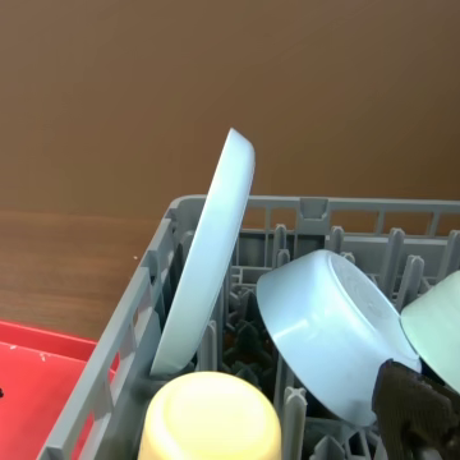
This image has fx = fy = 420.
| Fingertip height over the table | 193 mm |
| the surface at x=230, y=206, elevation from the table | 178 mm |
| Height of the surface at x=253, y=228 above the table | 67 mm |
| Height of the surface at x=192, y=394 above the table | 119 mm |
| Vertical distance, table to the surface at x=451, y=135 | 134 mm |
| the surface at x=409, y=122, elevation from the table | 150 mm |
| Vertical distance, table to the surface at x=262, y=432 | 116 mm |
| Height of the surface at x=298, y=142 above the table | 124 mm |
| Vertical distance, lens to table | 265 mm |
